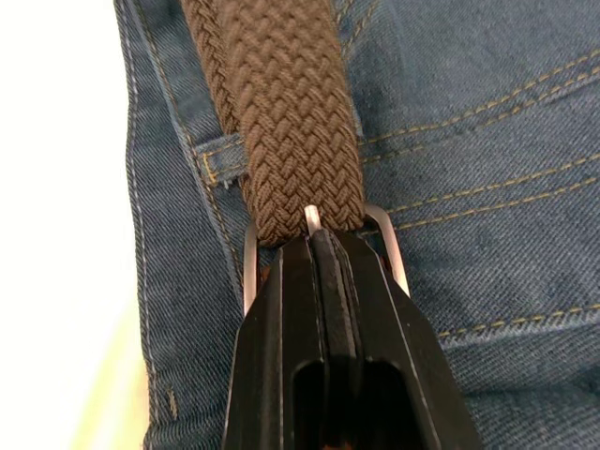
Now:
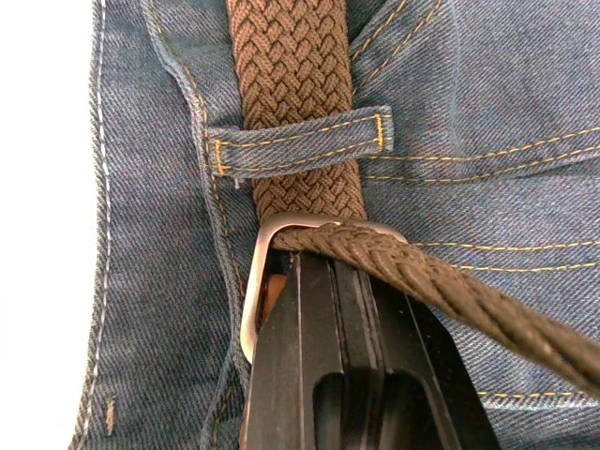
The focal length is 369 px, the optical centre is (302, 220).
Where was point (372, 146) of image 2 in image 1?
moved
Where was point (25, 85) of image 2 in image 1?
[85, 167]
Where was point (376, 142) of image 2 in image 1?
moved
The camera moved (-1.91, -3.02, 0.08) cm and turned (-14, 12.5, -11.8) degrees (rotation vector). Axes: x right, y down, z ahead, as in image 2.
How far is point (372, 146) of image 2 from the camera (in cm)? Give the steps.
Match in image 1: it moved, so can't triangulate
Depth ≈ 9.2 cm
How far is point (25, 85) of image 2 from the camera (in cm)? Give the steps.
Match in image 1: (85, 167)
Lens distortion: small
With the camera's turn undone = (85, 167) rotated by (14, -12.5, 11.8) degrees = (-39, -17)
Parallax in y = -17 - 85 = -102 px
Pixels from centre = -17 - 220 = -237 px
Depth = (focal length × move down - pixels from centre × move ahead) / parallax = (369 × (-3.02) - (-237) × 0.08) / (-102) = (-1114.38 - (-18.96)) / (-102) = -1095.42 / (-102) = 10.7 cm
